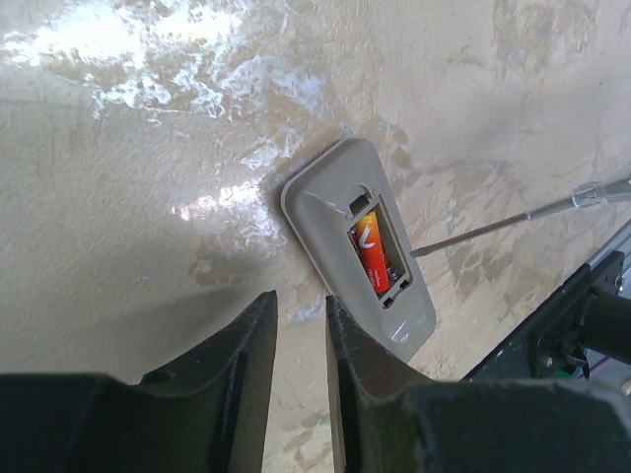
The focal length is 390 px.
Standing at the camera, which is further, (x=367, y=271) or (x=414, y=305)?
(x=414, y=305)

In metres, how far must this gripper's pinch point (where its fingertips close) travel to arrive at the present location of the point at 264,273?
0.028

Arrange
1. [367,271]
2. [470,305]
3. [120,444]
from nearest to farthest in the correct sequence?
1. [120,444]
2. [367,271]
3. [470,305]

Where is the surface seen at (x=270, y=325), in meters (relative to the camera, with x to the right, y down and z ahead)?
(-0.017, 0.028, 0.127)

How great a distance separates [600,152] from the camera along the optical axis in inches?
14.31

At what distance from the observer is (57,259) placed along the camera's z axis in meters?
0.120

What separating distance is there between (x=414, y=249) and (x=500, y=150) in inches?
3.83

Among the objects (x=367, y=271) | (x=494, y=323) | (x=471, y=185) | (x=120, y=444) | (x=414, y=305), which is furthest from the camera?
(x=494, y=323)

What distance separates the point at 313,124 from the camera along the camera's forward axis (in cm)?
16.4

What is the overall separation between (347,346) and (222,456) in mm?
38

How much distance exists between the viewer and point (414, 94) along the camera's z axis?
7.72 inches

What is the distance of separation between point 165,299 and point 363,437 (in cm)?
11.3

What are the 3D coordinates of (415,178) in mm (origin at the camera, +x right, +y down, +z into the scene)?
(52, -34, 212)

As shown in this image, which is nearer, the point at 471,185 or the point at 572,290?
the point at 471,185

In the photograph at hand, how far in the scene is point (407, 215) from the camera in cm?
21.6

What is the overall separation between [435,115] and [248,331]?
0.535 ft

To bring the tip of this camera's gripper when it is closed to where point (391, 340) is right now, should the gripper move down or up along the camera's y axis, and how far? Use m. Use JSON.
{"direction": "down", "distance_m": 0.028}

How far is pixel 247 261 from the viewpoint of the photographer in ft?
0.530

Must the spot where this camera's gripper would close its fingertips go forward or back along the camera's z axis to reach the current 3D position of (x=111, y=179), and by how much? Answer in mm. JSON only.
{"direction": "back", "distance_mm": 24}

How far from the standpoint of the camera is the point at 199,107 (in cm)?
13.5

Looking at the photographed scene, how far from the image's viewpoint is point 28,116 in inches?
4.23

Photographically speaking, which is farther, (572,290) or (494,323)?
(572,290)

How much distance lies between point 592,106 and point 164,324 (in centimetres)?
37.4

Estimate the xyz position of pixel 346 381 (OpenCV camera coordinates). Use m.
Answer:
(0.005, 0.027, 0.074)

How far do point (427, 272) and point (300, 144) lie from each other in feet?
0.408

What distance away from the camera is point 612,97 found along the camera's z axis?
34.8 cm

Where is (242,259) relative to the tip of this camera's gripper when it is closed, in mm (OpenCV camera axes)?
(-25, -16, 12)
